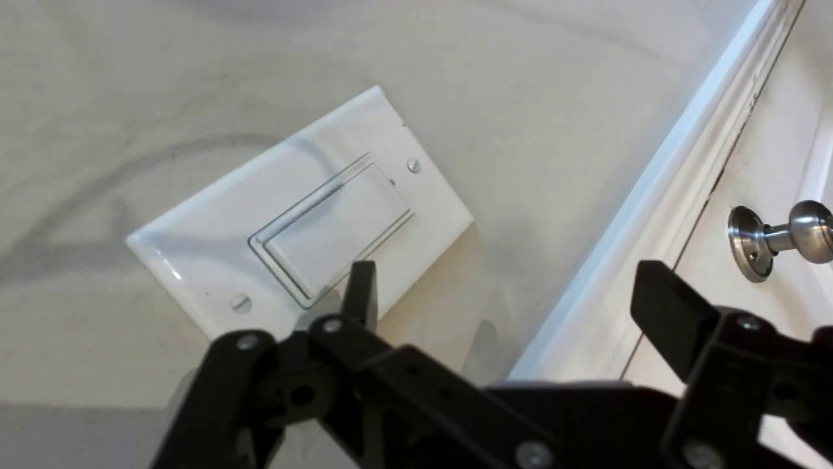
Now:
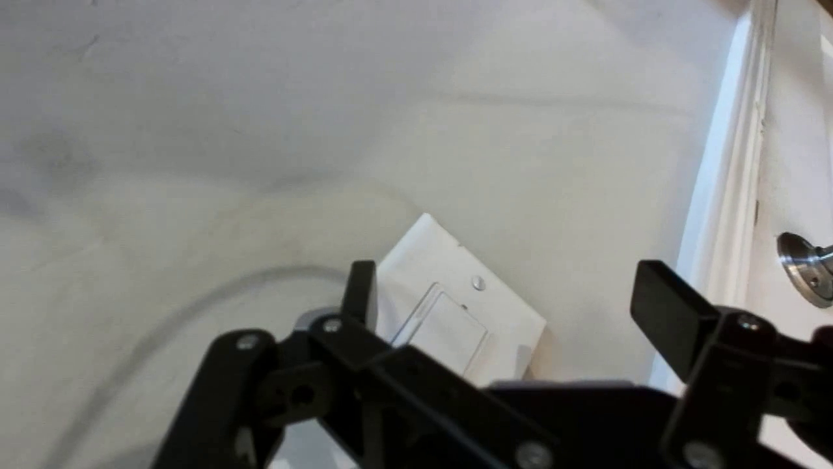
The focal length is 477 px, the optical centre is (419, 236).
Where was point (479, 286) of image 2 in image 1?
[413, 169]
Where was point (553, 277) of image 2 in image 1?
[493, 182]
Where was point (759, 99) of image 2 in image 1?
[759, 73]
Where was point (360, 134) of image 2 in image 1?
out of view
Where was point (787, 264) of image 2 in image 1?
[733, 236]
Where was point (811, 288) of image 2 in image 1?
[748, 261]
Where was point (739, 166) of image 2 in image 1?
[715, 130]
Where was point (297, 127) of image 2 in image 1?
out of view
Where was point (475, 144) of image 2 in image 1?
[447, 32]
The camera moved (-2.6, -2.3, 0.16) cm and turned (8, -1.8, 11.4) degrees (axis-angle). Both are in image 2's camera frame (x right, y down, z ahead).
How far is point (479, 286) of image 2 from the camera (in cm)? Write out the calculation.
Match in image 1: (413, 169)
Lens distortion: small
Without the rotation = (413, 169) rotated by (-8, 1.8, -11.4) degrees = (421, 237)
Shift in x = 421 - 479 = -58 px
Pixels from centre = 421 - 419 = 2 px
Depth = (focal length · move right - pixels from centre · move ahead) / shift = (477 · (-2.6) - 2 · 0.16) / (-58) = (-1240.2 - 0.32) / (-58) = -1240.52 / (-58) = 21.4 cm
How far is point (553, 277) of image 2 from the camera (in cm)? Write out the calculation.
Match in image 1: (493, 182)
Lens distortion: small
Without the rotation = (493, 182) rotated by (-8, 1.8, -11.4) degrees = (502, 233)
Shift in x = 502 - 553 = -51 px
Pixels from centre = 502 - 419 = 83 px
Depth = (focal length · move right - pixels from centre · move ahead) / shift = (477 · (-2.6) - 83 · 0.16) / (-51) = (-1240.2 - 13.28) / (-51) = -1253.48 / (-51) = 24.6 cm
